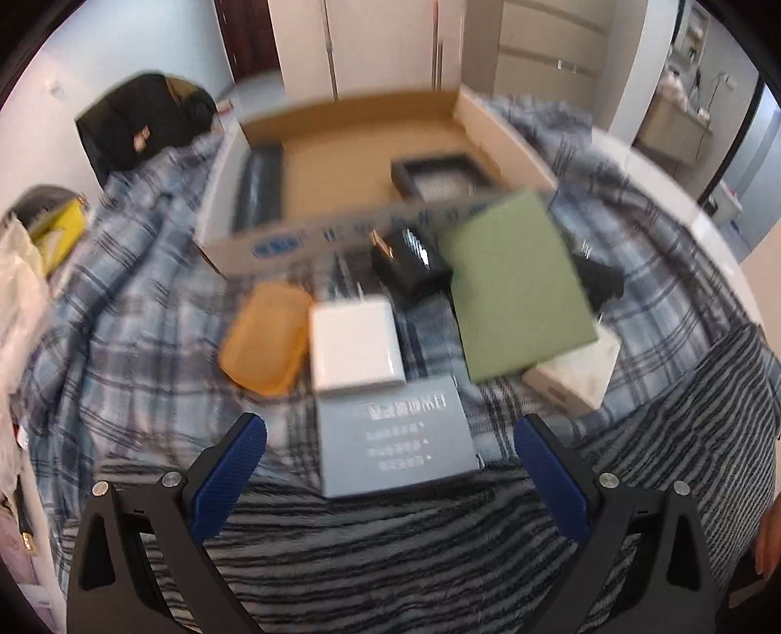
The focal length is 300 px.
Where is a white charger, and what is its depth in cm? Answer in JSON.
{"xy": [354, 340], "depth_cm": 13.8}
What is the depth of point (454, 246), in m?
0.17
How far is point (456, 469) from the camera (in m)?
0.11
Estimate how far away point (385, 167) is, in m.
0.23
